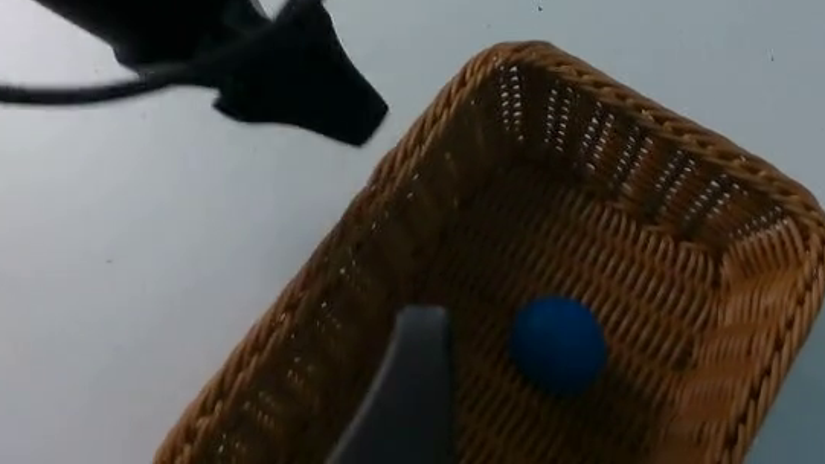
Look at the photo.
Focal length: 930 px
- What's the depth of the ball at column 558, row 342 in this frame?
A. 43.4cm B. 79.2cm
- A
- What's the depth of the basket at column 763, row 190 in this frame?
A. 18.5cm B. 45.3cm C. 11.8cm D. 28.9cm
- B
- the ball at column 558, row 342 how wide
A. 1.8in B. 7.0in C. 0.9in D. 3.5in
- A
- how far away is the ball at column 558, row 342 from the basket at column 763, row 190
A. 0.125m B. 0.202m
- A
